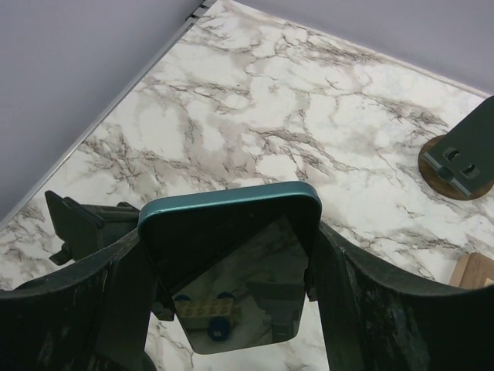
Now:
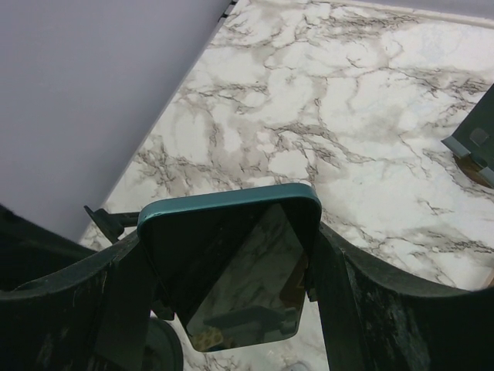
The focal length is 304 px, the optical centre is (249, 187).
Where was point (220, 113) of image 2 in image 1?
[197, 109]
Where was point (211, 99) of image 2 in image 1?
[185, 94]
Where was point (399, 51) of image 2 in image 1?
[369, 81]
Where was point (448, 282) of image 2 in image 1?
[427, 274]
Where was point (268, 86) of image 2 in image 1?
[251, 92]
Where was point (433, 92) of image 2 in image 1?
[398, 118]
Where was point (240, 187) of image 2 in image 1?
[225, 187]
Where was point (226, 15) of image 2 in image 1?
[196, 16]
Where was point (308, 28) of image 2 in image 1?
[287, 47]
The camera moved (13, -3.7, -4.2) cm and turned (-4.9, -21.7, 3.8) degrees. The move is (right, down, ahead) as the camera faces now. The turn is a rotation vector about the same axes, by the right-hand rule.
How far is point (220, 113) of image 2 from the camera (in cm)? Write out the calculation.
In image 1: (197, 109)
Lens distortion: small
Corrected for the turn = (197, 109) rotated by (4.9, 21.7, -3.8) degrees = (308, 80)
Shift in x = 308 − 220 = 88 px
Pixels from centre = 308 − 249 = 59 px
Depth = (focal length × move right − pixels from centre × move ahead) ÷ shift = (304 × 13 − 59 × (-4.2)) ÷ 88 = (3952 − (-247.8)) ÷ 88 = 4199.8 ÷ 88 = 47.7 cm
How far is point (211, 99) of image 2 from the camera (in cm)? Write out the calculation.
In image 1: (185, 94)
Lens distortion: small
Corrected for the turn = (185, 94) rotated by (4.9, 21.7, -3.8) degrees = (294, 66)
Shift in x = 294 − 211 = 83 px
Pixels from centre = 294 − 249 = 45 px
Depth = (focal length × move right − pixels from centre × move ahead) ÷ shift = (304 × 13 − 45 × (-4.2)) ÷ 83 = (3952 − (-189)) ÷ 83 = 4141 ÷ 83 = 49.9 cm
